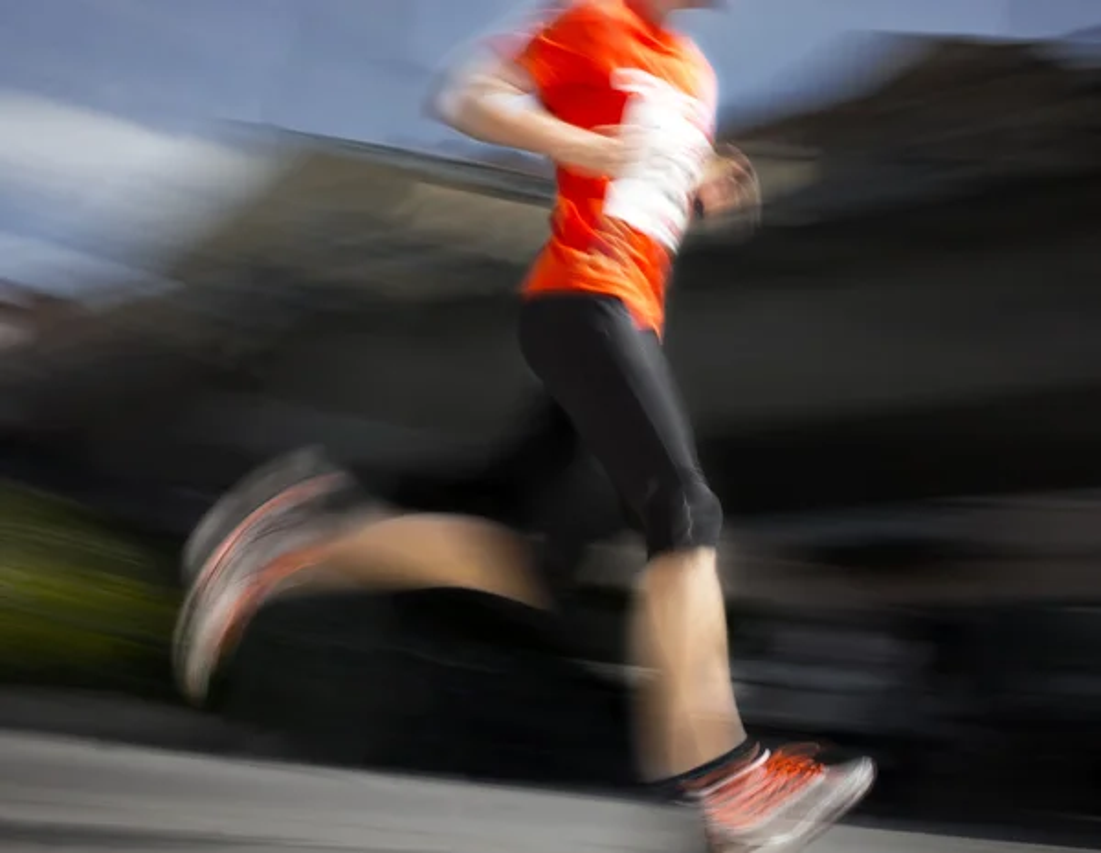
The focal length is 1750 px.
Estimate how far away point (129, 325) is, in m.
1.836
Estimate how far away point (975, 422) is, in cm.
172.7
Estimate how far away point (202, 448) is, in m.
1.817
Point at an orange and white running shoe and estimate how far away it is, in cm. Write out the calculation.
Position in the image: (252, 554)
Opposite edges: (177, 675), (322, 455)
Apparent size = √((322 − 177)² + (675 − 455)²) = 263 px
Actual size ≈ 27.0 cm
Depth = focal length × actual size / apparent size = 1750 × 27.0 / 263 = 179.7 cm
